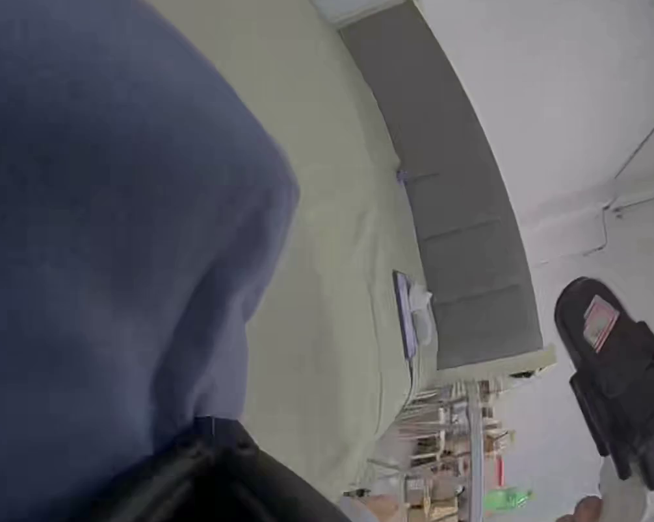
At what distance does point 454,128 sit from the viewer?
963 mm

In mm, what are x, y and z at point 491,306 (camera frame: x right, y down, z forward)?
(416, 106, 879)

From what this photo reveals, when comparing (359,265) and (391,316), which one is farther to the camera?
(391,316)

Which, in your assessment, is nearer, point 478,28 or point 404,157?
point 404,157

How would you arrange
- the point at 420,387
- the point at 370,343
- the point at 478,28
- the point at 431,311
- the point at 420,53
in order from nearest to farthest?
the point at 370,343, the point at 420,387, the point at 431,311, the point at 420,53, the point at 478,28

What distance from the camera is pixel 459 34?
1373 millimetres

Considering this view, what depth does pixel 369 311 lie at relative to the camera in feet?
1.416

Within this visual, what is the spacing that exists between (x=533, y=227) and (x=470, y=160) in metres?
4.129

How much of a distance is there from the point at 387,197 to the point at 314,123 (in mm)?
364

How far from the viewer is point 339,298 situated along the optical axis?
33.4cm

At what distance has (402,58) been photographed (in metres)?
1.036

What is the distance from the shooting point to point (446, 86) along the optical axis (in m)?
0.988

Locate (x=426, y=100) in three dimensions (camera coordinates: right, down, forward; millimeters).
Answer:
(305, -450, 994)

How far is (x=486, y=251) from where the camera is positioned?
0.898 metres

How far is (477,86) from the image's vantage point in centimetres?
176.6

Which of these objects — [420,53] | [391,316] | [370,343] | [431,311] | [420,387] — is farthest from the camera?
[420,53]

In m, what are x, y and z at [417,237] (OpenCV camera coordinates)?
(0.232, -0.059, 0.934)

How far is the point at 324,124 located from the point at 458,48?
1450mm

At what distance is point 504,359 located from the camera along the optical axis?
2.819 feet

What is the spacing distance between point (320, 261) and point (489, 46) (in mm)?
1723

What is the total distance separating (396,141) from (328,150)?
651mm

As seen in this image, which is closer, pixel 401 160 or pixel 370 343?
pixel 370 343

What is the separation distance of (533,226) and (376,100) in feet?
13.706
